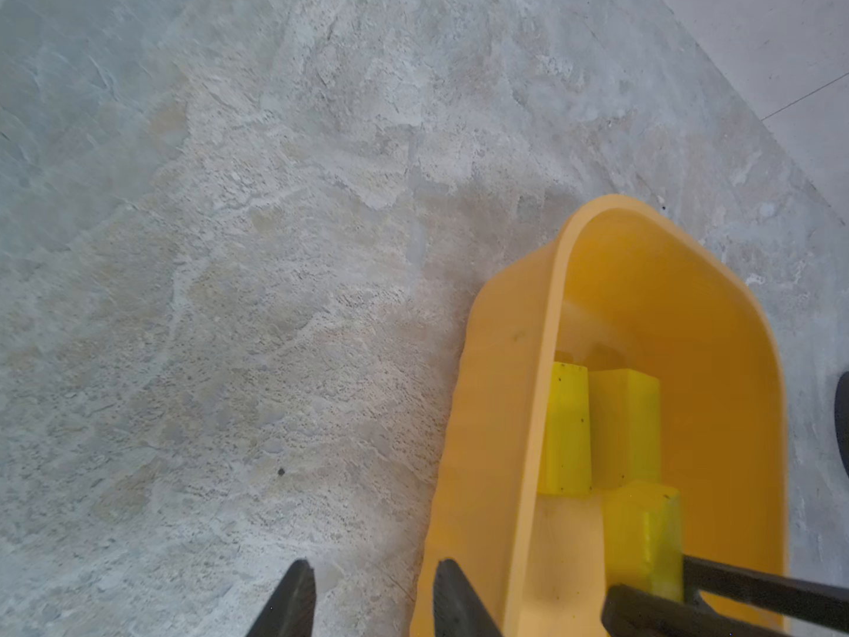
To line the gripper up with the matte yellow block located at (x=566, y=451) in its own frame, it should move 3.6 in to the right and 1.5 in down.
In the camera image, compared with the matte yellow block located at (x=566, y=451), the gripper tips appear lower.
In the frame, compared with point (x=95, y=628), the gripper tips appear higher.
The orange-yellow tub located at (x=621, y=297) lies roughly 7.8 in from the fingertips.
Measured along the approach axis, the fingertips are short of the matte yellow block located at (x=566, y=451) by 3.4 in.
